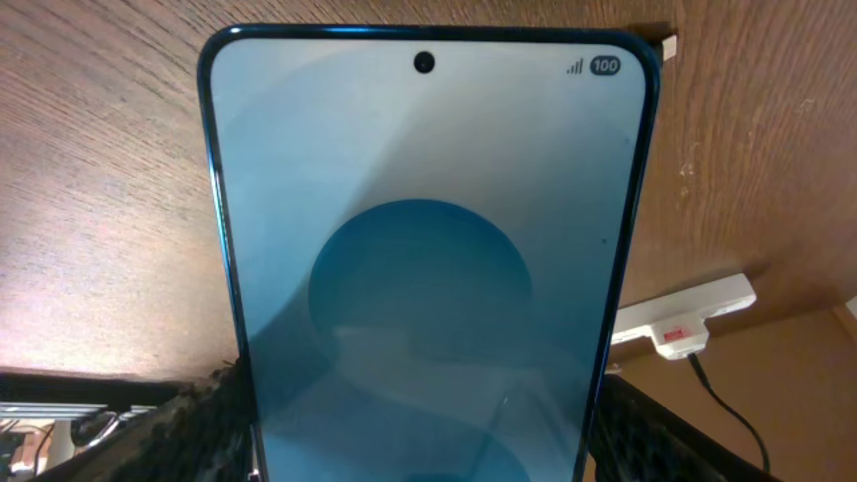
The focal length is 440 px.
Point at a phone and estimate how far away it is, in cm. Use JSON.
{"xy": [426, 151], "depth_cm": 6.9}
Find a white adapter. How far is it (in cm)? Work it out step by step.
Position in the image: (667, 316)
Edges: (675, 293), (693, 352)
Span in the image = sqrt((693 - 675)^2 + (352 - 293)^2) = 62 px
True span: about 6.1 cm
Distance from the camera = focal length * true span / span in the image = 440 * 6.1 / 62 = 43.3 cm
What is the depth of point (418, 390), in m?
0.086
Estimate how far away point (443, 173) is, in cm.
7.0
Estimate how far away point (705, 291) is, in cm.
44.2
